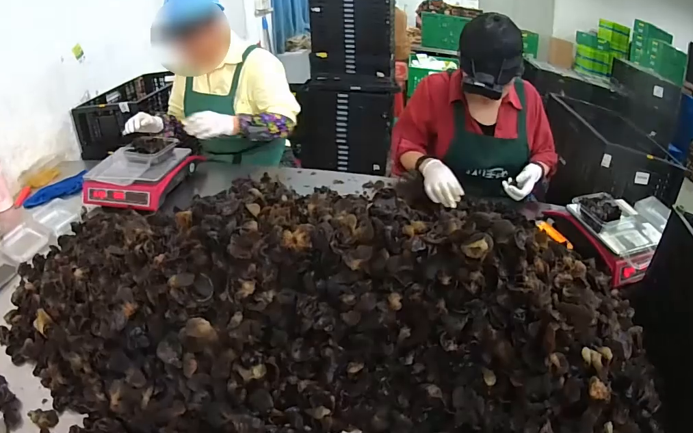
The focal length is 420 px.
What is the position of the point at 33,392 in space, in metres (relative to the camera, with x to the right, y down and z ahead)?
(-0.583, 0.317, 0.576)

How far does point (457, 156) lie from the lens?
126.7cm

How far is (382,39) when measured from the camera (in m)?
2.922

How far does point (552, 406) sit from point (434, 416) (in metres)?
0.191

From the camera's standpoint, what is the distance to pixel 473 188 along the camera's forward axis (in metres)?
1.281

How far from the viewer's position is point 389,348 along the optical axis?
2.048 feet

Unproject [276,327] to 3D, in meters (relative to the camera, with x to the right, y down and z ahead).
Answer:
(-0.106, 0.171, 0.628)

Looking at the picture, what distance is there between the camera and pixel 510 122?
1204 millimetres

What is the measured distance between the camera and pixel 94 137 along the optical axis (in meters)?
1.588

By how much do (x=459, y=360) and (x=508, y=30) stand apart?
2.802 ft

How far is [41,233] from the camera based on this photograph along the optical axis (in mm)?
993

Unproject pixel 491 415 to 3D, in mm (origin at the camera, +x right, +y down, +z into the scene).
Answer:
(227, 279, 547)

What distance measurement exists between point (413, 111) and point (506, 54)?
1.217 ft

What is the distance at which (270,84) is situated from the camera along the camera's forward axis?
141.4 cm

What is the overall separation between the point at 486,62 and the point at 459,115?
23.9 centimetres

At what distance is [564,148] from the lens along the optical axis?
1.585 meters

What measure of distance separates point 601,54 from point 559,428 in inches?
253.35
